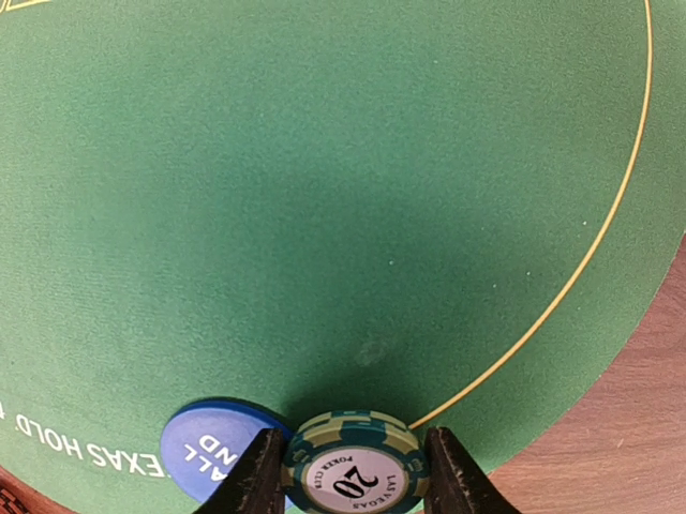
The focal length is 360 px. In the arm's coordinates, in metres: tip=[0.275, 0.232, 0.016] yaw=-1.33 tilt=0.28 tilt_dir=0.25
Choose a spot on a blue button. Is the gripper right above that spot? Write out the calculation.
Blue button: at (206, 438)
Where the gripper would land: (354, 449)
Offset right in the picture ~ -0.043 m
Offset up in the picture ~ 0.000 m
Picture right, in the arm's axes = (cos(yaw), sin(yaw)) = (cos(-1.33), sin(-1.33)) = (0.238, -0.971)
Picture up, in the arm's axes = (-sin(yaw), cos(yaw)) = (0.971, 0.238)
Move = offset right * picture right + offset up * picture up = -0.043 * (0.238, -0.971) + 0.000 * (0.971, 0.238) = (-0.010, 0.042) m
New position = tip + move = (0.275, 0.232) + (-0.010, 0.042) = (0.265, 0.274) m
Distance to move = sqrt((-0.010)**2 + 0.042**2) = 0.043 m
Lined up (within 0.02 m)? 0.043 >= 0.02, so no
